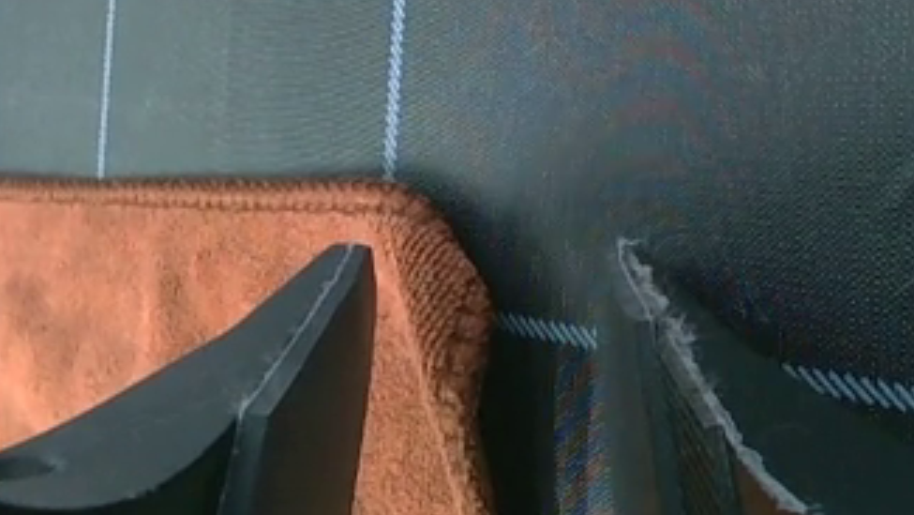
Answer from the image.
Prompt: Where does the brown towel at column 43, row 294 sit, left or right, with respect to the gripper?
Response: left

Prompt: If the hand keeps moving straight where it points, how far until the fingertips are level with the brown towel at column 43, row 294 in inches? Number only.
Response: 2.5

